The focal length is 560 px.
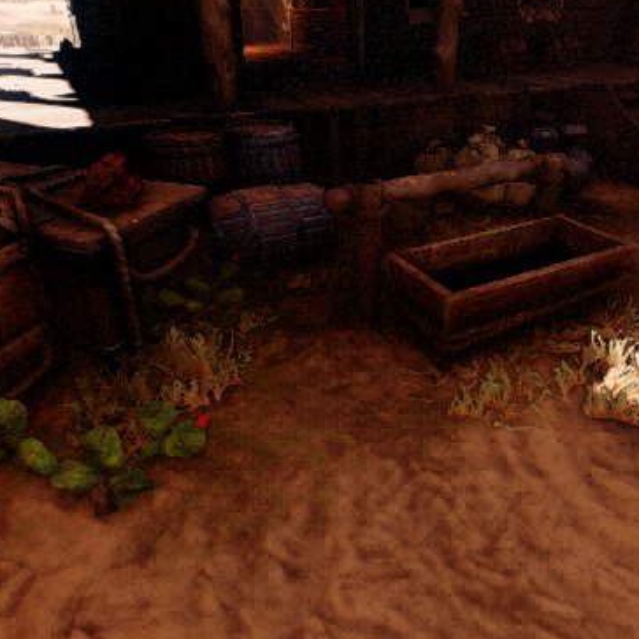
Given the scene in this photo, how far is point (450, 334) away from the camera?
3083 mm

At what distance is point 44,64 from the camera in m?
8.84

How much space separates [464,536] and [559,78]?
6.64m

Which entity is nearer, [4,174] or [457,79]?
[4,174]

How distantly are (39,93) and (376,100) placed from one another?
3.66 metres

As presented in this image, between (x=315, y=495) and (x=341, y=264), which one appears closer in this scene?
(x=315, y=495)

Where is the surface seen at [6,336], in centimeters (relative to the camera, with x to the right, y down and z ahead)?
(-154, 6, 303)

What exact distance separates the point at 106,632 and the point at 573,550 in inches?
66.8

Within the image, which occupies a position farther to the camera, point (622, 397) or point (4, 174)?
point (4, 174)

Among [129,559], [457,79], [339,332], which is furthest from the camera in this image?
[457,79]

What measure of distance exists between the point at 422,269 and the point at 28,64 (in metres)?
8.25

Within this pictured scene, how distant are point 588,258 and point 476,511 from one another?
5.80 ft

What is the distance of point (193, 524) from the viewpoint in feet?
8.02

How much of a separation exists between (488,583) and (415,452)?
705mm

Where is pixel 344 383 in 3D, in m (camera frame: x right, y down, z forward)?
(0.16, 0.34, 3.17)

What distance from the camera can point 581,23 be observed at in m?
8.33

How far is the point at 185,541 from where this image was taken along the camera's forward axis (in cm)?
238

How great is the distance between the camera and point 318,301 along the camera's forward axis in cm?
405

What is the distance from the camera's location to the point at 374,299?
12.0ft

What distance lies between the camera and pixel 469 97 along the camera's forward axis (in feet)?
19.1

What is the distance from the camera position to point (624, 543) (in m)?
2.20

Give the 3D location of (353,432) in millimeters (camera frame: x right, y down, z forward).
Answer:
(188, 544, 2839)

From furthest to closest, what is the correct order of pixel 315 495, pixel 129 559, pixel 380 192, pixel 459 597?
1. pixel 380 192
2. pixel 315 495
3. pixel 129 559
4. pixel 459 597
